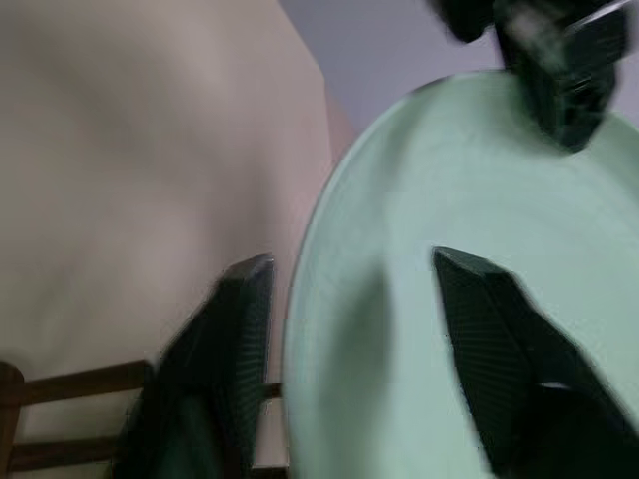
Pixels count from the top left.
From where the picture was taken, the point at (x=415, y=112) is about 0.126 metres away.
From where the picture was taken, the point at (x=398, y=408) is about 0.110 metres away.
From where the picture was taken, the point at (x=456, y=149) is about 0.139 metres away.
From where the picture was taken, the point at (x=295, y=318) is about 0.092 metres away.
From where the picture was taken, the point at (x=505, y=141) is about 0.149 metres away.
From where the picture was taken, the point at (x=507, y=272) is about 0.079 metres away.
